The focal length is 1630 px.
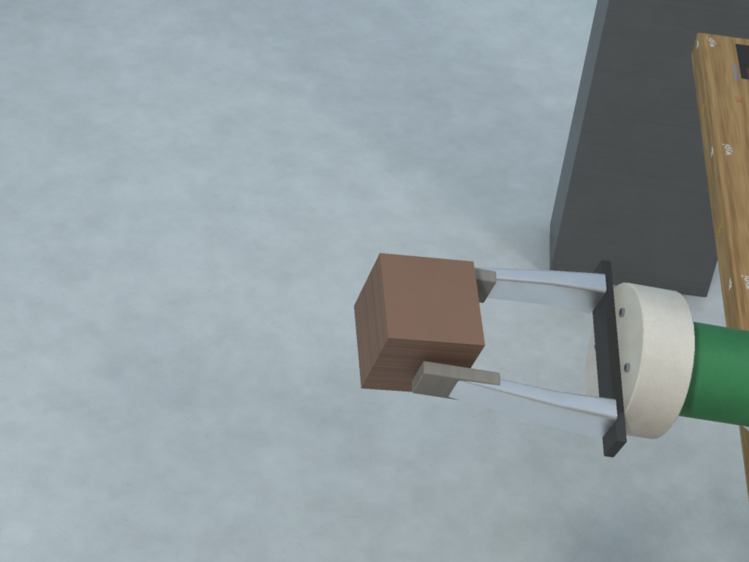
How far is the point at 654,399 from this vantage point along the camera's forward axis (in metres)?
0.83

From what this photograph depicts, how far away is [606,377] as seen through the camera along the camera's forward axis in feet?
2.79

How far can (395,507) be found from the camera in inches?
83.17

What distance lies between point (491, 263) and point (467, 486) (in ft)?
1.64

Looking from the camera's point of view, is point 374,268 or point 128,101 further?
point 128,101

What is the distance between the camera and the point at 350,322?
7.873ft

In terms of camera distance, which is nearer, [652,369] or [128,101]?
[652,369]

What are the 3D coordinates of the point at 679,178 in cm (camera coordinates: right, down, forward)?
(45.1, -15.1, 240.5)

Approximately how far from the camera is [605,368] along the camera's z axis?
2.795 ft

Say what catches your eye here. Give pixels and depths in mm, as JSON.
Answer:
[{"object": "cube", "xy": [416, 319], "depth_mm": 807}]

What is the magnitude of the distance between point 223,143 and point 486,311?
580 mm

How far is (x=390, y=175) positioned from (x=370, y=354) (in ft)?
6.23

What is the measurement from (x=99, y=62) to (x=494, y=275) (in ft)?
7.05

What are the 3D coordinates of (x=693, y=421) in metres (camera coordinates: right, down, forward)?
(0.452, 0.200, 2.305)

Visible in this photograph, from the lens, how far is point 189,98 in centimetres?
283.5

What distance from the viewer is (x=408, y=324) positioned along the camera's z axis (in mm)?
804

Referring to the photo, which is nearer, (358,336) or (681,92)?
(358,336)

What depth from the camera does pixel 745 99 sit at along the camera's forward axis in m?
1.50
